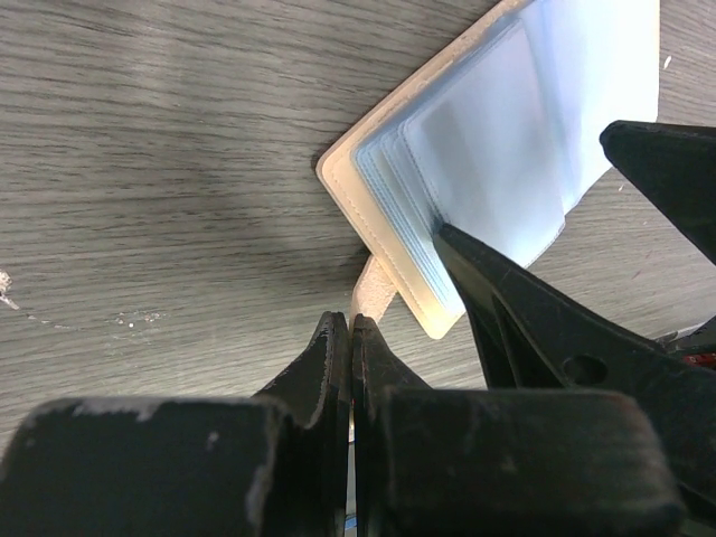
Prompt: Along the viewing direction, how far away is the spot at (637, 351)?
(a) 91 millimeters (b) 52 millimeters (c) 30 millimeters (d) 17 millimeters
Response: (a)

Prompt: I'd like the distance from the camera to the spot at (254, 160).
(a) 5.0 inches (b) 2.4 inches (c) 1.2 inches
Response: (a)

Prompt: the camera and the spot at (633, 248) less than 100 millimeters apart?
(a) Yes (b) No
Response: (b)

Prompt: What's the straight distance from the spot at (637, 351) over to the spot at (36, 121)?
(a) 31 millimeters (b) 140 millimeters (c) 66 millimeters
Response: (b)

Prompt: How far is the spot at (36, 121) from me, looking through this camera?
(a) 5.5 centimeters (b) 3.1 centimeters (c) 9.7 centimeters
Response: (c)

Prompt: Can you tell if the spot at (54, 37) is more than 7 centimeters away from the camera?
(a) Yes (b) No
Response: (a)

